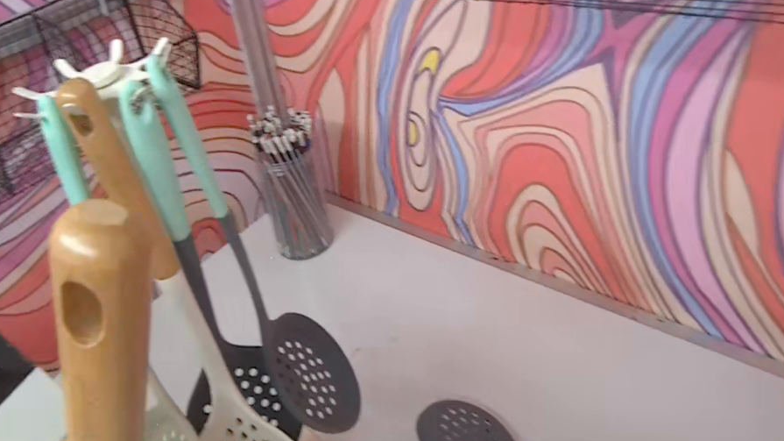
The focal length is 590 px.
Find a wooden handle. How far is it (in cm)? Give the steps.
Position in the image: (99, 246)
Opposite edges: (64, 391), (146, 384)
Apparent size = sqrt((146 - 64)^2 + (391 - 384)^2) = 82 px
True size: about 1.9 cm
Depth = focal length * true size / apparent size = 590 * 1.9 / 82 = 13.7 cm
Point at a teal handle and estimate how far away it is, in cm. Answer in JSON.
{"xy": [163, 82], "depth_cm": 34.4}
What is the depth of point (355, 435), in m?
0.606
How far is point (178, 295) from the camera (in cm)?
38.1
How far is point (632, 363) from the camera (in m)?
0.610
